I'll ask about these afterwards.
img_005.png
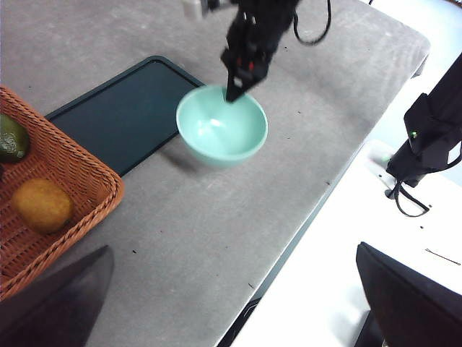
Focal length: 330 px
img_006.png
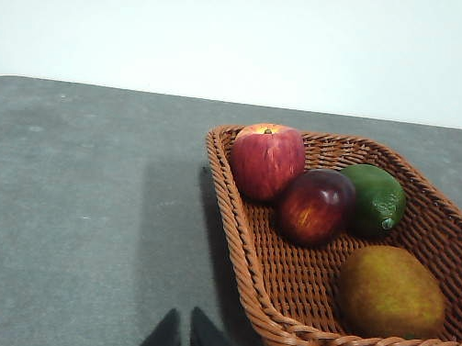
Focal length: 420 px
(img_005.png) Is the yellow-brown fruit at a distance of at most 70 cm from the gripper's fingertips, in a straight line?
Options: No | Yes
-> Yes
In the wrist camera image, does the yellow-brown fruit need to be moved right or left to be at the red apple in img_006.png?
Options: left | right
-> left
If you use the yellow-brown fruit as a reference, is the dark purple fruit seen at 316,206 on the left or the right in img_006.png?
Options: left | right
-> left
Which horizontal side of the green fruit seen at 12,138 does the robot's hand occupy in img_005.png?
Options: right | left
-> right
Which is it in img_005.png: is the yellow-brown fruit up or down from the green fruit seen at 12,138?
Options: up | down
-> down
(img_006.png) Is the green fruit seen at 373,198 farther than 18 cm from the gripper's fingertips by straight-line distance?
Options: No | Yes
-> Yes
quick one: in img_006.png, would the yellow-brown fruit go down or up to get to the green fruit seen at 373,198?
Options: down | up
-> up
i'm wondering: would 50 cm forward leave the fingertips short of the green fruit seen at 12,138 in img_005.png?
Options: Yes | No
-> No
